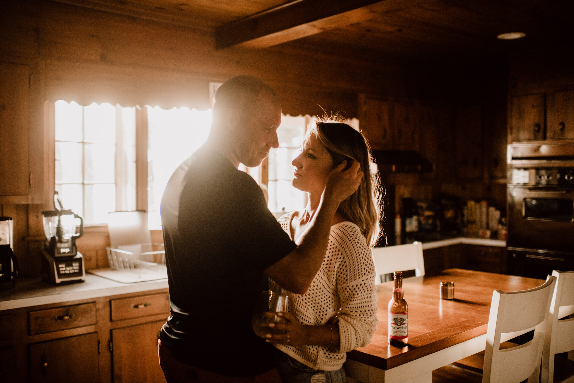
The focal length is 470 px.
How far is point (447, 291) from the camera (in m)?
2.152
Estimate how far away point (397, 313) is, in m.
1.475
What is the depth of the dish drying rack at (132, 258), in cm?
310.4
